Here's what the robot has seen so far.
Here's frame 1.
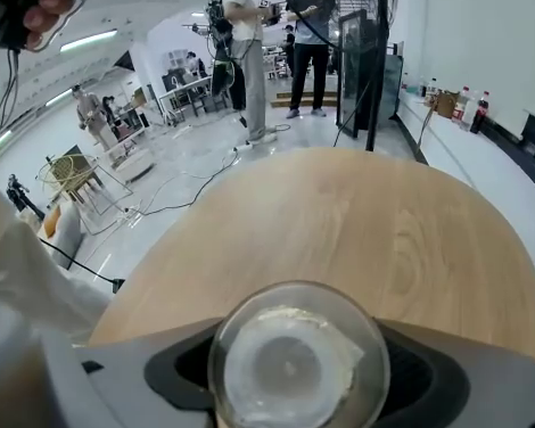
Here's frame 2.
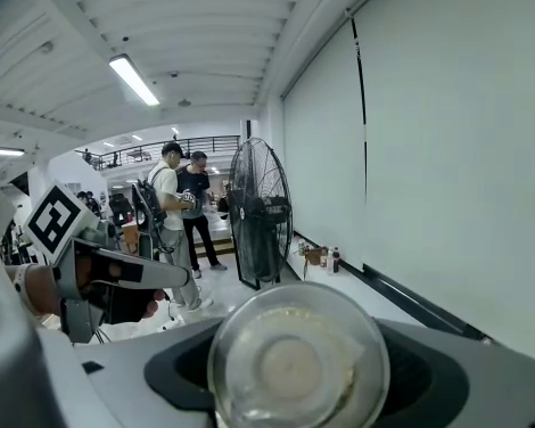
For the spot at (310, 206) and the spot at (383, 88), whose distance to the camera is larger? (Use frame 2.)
The spot at (310, 206).
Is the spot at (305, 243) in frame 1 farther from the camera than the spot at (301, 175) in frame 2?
No.
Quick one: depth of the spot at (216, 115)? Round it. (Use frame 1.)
Around 314 centimetres.
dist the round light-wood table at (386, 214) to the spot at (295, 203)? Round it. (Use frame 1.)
Around 11 centimetres.
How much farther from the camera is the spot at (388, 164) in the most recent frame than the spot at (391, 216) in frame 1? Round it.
66 centimetres.
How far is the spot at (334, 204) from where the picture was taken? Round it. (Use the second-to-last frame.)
Around 20 centimetres.
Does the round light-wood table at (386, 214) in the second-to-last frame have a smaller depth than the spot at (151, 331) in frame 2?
Yes.
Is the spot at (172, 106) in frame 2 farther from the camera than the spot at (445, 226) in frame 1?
Yes.
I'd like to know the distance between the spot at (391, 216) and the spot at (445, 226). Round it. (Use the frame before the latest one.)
Around 7 centimetres.
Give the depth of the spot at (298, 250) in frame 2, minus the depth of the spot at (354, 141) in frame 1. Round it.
54 centimetres.
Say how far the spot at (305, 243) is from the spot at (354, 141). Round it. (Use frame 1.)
Around 154 centimetres.
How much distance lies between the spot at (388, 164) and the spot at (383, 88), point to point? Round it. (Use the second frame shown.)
Around 48 centimetres.
